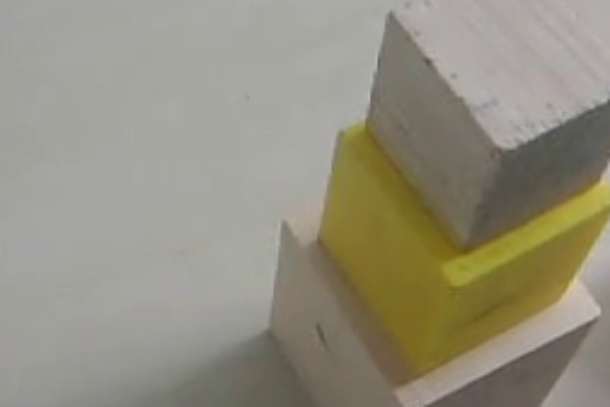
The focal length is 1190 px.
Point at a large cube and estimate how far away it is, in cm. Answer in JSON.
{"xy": [502, 98], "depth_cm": 29.2}
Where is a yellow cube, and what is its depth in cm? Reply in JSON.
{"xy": [439, 296], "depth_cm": 33.6}
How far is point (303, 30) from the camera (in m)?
0.546
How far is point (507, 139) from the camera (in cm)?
28.7
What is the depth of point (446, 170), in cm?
31.1
